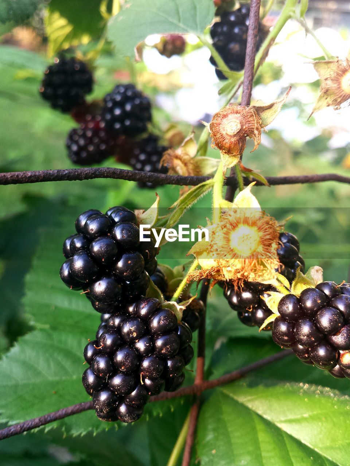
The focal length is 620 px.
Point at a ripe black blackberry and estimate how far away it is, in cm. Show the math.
Location: (135, 359)
Edge pixels: (97, 415), (170, 309)
Size in pixels = sqrt((170 - 97)^2 + (415 - 309)^2) = 129 px
Actual size: about 2.3 cm
Depth = focal length * actual size / size in pixels = 620 * 2.3 / 129 = 11.1 cm
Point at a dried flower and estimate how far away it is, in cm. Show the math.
Location: (240, 244)
Edge pixels: (213, 279), (264, 212)
Size in pixels = sqrt((264 - 213)^2 + (279 - 212)^2) = 84 px
Actual size: about 1.6 cm
Depth = focal length * actual size / size in pixels = 620 * 1.6 / 84 = 11.8 cm
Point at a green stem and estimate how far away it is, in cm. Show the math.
Location: (218, 193)
Edge pixels: (215, 222), (220, 161)
Size in pixels = sqrt((220 - 215)^2 + (222 - 161)^2) = 61 px
Actual size: about 1.2 cm
Depth = focal length * actual size / size in pixels = 620 * 1.2 / 61 = 12.2 cm
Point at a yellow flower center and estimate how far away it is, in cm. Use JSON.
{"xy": [245, 240], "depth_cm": 12.2}
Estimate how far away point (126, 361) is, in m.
0.11
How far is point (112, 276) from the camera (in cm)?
11.5
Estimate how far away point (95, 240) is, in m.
0.12
